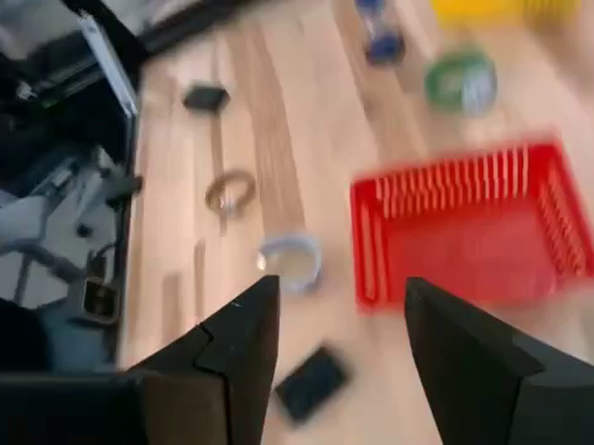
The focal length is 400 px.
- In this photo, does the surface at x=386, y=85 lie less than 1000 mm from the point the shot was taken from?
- yes
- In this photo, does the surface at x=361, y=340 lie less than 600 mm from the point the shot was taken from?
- yes
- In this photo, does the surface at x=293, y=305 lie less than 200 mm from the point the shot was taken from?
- no
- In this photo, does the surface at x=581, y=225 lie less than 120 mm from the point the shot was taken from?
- no
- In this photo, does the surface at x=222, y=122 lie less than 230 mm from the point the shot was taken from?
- no
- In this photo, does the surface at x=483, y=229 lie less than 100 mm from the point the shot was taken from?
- no
